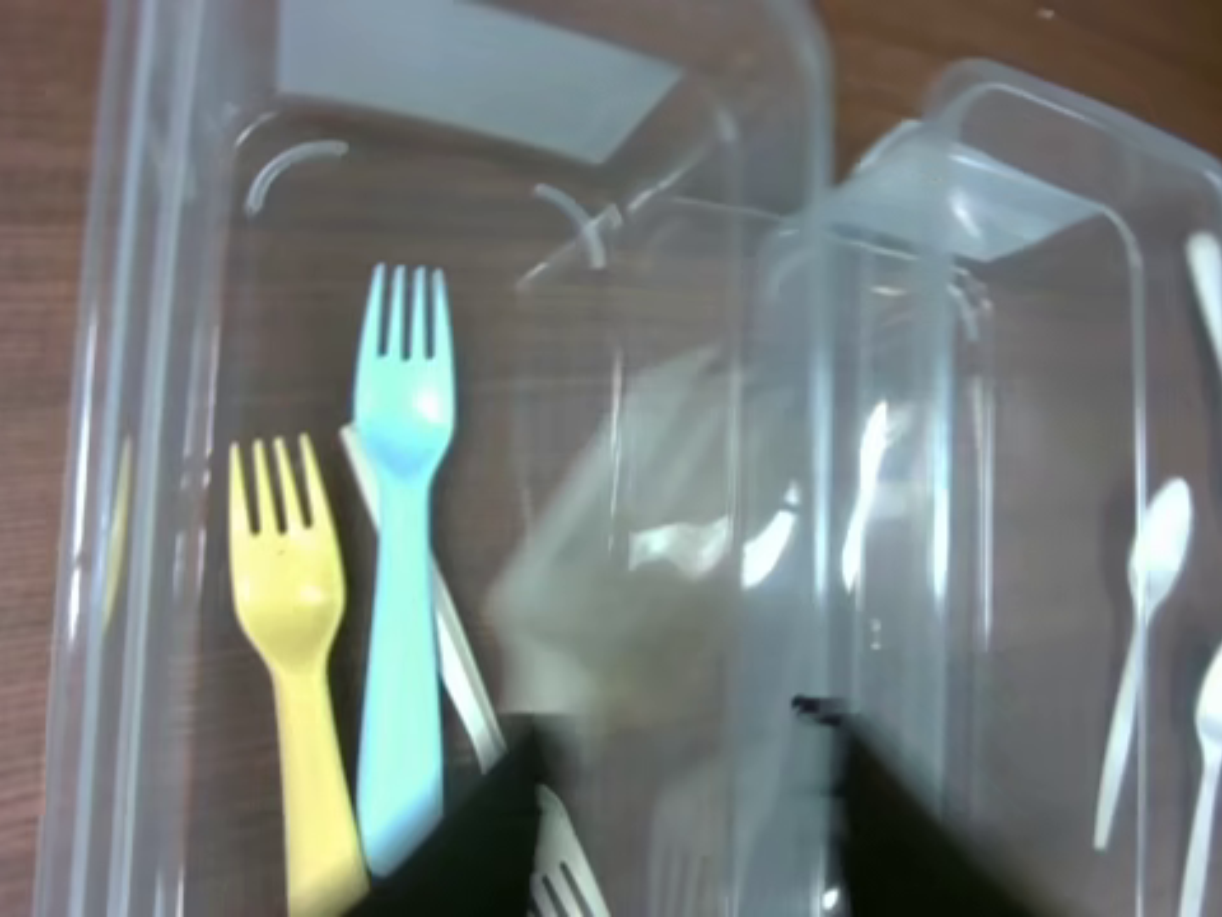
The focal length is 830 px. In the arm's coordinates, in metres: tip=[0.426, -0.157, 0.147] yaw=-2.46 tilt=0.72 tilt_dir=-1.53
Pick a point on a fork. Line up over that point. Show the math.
Fork: pixel (406, 360)
Where the gripper would land: (446, 629)
Gap right in the image ≈ -0.015 m
Gap up in the image ≈ 0.072 m
Image right, in the arm's axes = (cos(yaw), sin(yaw)) = (cos(-2.46), sin(-2.46)) = (-0.777, -0.630)
Image up, in the arm's axes = (-sin(yaw), cos(yaw)) = (0.630, -0.777)
Move = gap right · image right + gap up · image up = -0.015 · (-0.777, -0.630) + 0.072 · (0.630, -0.777) = (0.057, -0.046) m
Goal = tip + move = (0.426, -0.157) + (0.057, -0.046) = (0.483, -0.203) m
Length of the move = √(0.057² + (-0.046)²) = 0.073 m
Already lined up (within 0.02 m)? 0.073 ≥ 0.02, so no
